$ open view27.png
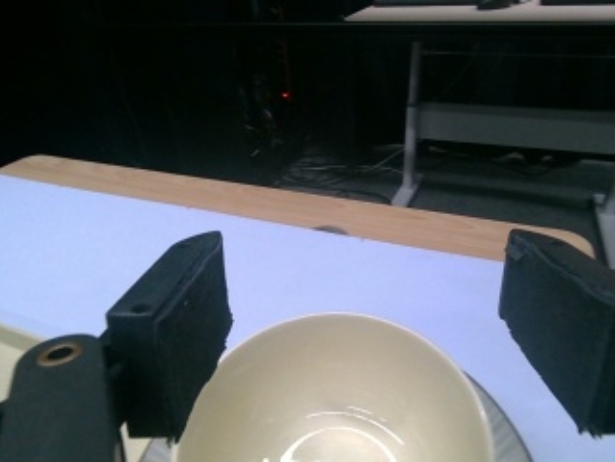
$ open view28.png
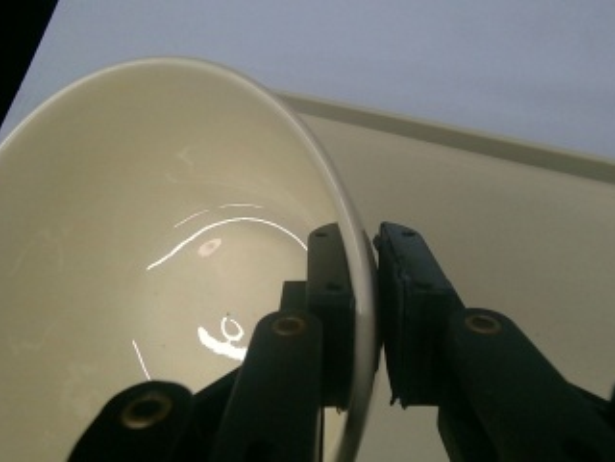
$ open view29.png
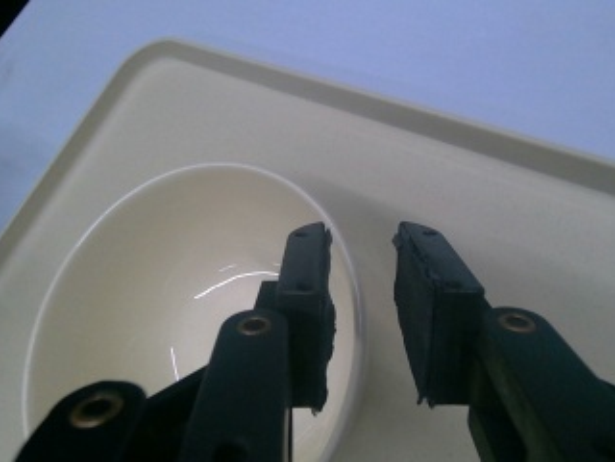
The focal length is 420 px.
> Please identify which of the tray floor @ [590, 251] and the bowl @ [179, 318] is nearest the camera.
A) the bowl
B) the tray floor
B
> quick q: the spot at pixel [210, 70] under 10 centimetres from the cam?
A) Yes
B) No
B
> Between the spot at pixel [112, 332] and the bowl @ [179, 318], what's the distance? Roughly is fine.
3 centimetres
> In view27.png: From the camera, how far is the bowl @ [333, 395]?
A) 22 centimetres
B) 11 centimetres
A
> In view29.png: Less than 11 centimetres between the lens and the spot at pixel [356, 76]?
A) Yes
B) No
B
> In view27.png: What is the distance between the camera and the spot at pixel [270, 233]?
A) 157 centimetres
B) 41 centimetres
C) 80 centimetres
B
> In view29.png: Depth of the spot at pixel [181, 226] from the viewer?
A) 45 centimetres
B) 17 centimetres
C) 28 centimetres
B
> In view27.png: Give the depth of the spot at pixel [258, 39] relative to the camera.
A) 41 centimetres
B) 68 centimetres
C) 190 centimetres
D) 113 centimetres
D
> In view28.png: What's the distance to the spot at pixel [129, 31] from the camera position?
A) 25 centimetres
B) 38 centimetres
B
